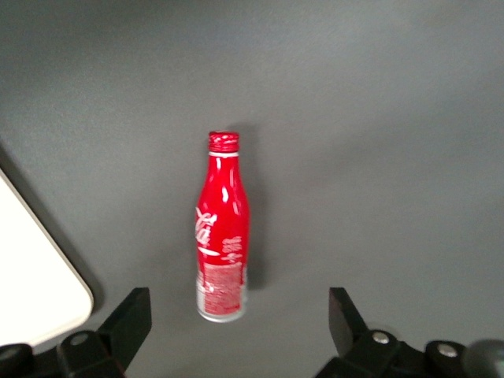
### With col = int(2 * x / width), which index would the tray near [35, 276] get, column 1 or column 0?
column 0

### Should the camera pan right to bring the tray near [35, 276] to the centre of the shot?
no

